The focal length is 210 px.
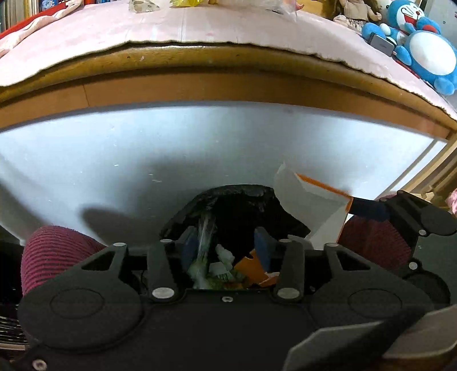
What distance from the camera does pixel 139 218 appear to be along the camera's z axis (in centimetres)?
42.3

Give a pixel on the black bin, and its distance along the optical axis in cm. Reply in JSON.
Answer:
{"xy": [242, 206], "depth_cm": 39.7}

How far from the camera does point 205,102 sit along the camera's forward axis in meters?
0.232

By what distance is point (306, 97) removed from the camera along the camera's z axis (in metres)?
0.213

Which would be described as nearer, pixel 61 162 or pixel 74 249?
pixel 74 249

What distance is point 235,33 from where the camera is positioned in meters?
0.152

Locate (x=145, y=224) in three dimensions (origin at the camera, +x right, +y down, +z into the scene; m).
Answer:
(-0.182, 0.099, 0.447)

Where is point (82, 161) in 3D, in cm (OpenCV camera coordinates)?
(-21.8, -2.9, 26.7)

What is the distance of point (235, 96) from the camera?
0.207m

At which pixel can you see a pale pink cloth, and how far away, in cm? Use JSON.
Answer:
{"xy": [199, 29], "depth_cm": 14.9}

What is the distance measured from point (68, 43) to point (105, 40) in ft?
0.176

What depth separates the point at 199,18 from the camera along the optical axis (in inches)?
7.08

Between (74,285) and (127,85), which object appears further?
(127,85)

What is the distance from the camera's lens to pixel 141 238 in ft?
1.667

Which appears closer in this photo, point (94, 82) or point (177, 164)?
point (94, 82)

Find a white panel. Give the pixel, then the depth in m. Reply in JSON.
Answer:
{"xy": [171, 148], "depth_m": 0.285}

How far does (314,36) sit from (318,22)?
24.7 cm

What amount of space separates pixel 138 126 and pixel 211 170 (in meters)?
0.135

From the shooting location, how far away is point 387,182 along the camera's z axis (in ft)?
1.625

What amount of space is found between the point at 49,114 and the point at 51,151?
0.080 metres
